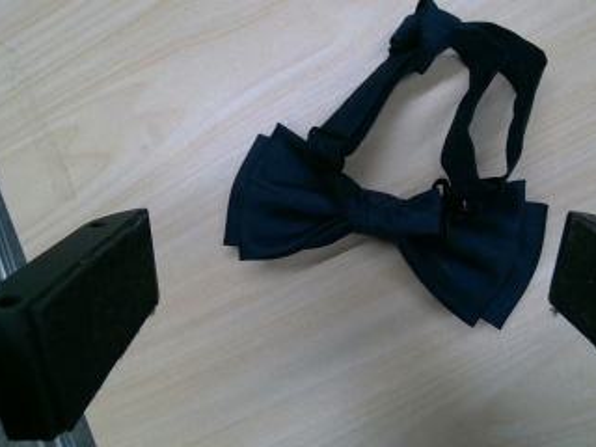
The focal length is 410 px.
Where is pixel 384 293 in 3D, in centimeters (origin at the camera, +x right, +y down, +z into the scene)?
(3.4, 2.7, 15.7)

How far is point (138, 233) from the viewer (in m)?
0.088

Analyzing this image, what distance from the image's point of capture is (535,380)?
142 millimetres

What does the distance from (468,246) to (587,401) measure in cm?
7.2

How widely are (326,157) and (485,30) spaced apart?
0.240 ft

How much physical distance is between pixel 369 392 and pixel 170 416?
8.6cm

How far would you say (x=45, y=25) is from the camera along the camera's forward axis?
0.202 m

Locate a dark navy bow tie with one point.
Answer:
[379,213]

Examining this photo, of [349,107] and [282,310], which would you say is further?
[282,310]

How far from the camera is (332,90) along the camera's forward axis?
16.7 centimetres

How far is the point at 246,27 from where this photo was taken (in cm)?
17.8

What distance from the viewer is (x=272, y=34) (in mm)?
175

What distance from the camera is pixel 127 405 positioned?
18.0cm

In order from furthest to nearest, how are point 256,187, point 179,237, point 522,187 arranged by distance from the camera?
1. point 179,237
2. point 256,187
3. point 522,187

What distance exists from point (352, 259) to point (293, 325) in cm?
3.6

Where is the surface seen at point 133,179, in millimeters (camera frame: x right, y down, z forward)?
(-73, -20, 186)

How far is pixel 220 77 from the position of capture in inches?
7.05

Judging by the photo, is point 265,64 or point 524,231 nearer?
point 524,231
